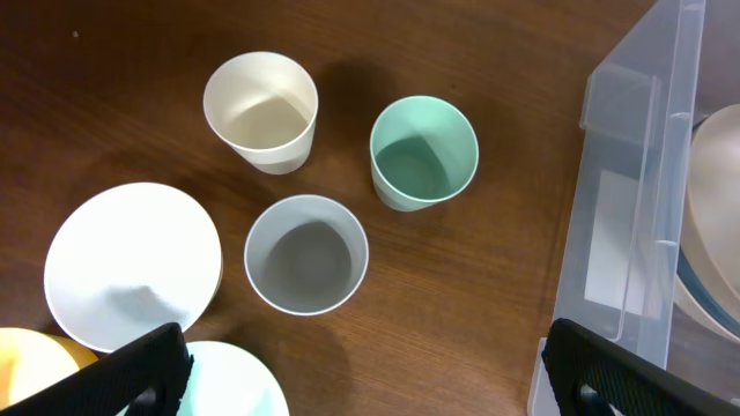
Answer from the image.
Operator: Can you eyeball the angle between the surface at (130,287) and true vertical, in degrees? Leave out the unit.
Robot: 82
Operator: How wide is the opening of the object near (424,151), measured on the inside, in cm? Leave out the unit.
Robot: 7.2
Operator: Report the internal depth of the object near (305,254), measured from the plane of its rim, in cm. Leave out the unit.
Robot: 8.1
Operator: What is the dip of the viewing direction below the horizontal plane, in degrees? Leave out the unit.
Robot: 76
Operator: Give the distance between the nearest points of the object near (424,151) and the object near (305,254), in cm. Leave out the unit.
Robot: 3.0
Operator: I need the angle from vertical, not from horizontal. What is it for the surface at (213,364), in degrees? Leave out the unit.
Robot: 54
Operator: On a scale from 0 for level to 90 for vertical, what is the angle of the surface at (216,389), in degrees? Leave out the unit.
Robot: 5
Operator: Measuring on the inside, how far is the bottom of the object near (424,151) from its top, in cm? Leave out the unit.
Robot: 8.2
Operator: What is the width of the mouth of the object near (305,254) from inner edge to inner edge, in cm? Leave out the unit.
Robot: 7.2
